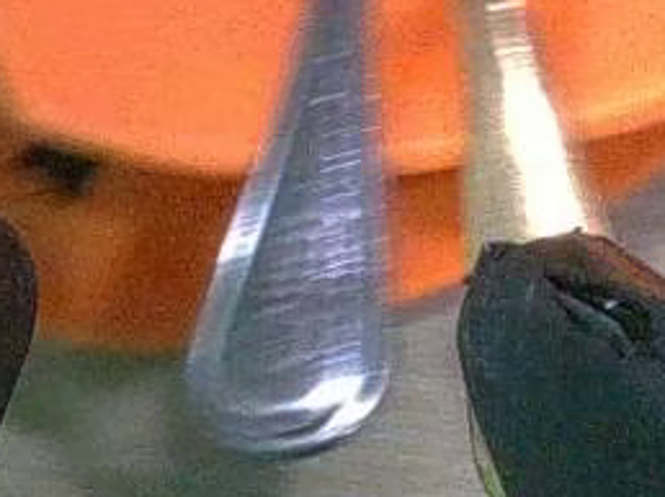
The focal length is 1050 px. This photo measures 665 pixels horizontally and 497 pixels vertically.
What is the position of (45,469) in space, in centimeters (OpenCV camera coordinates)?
(-6.2, 4.8, 22.3)

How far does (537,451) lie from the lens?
92 millimetres

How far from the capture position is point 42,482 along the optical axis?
0.223 m

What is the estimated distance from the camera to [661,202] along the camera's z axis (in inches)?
7.57

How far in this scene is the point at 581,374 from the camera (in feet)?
0.277

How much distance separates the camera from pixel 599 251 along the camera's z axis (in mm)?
94

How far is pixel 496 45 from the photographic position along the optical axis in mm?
137

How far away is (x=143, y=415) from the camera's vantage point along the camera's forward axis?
0.218 meters

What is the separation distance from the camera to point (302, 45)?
0.136 metres

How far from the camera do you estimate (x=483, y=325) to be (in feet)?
0.335

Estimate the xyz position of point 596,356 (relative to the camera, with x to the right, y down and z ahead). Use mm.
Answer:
(19, 8, 82)
